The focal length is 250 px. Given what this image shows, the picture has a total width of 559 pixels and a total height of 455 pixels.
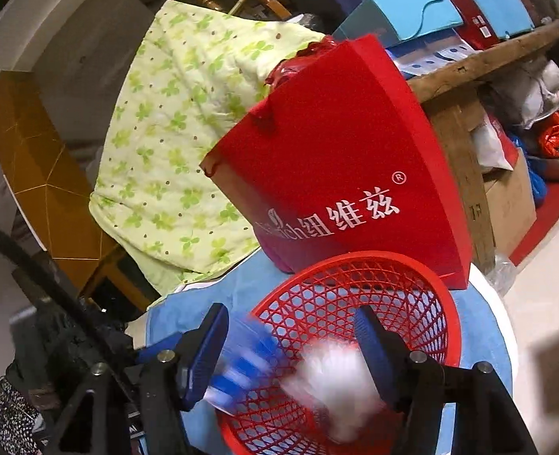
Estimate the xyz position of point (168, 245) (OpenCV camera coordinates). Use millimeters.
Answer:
(-548, 84, 1127)

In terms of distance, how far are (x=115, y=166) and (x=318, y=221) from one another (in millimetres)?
1324

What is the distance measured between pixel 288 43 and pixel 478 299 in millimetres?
694

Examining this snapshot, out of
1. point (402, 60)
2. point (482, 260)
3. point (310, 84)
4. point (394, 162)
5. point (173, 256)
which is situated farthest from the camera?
point (173, 256)

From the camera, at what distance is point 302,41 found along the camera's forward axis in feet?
1.621

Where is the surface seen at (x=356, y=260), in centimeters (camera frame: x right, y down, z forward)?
(8.8, 3.7, 27.1)

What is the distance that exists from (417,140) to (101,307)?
1646mm

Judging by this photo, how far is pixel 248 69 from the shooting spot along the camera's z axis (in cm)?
59.5

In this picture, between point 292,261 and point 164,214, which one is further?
point 164,214

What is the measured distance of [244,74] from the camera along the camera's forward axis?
629mm

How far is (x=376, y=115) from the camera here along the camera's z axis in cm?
18.6

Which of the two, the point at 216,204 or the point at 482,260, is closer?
the point at 482,260

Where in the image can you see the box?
(244, 364)

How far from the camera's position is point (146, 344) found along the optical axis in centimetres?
82.3

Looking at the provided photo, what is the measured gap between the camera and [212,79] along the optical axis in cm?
72.8

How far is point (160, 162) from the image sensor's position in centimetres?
111.9

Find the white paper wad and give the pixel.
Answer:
[336,380]

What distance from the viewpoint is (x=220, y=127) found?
2.866ft

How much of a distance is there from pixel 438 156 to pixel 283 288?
247mm
